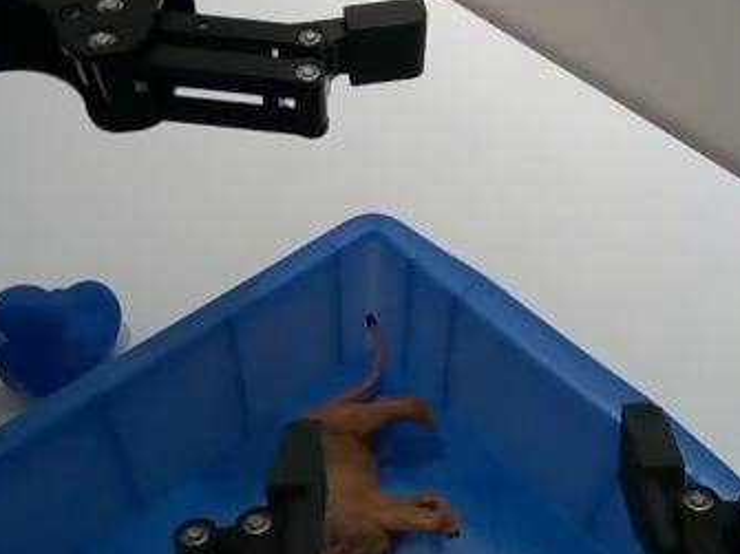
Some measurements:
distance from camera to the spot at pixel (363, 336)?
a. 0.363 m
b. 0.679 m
a
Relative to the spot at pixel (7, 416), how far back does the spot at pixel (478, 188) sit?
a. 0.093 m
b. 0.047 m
a
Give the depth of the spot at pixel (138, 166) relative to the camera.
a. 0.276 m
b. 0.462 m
b
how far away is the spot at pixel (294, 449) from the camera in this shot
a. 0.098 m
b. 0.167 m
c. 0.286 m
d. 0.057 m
b
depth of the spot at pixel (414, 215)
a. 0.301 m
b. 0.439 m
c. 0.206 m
b
